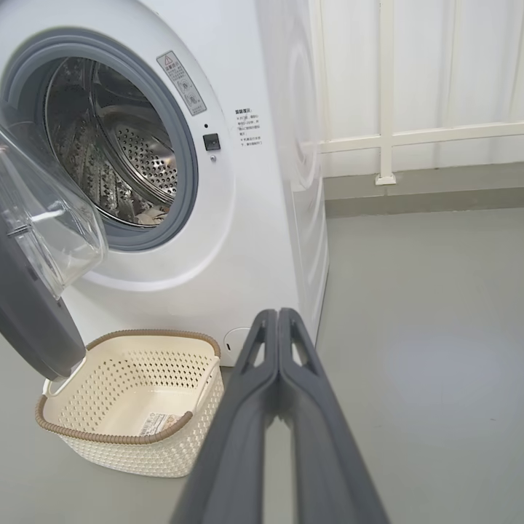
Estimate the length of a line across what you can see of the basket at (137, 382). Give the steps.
Real size ≈ 22.7 cm
Opposite edges: (101, 466), (160, 330)
Size in the image = √((160 - 101)² + (466 - 330)²) = 148 px
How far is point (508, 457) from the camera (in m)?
0.477
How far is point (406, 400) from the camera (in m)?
0.584
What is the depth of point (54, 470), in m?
0.587
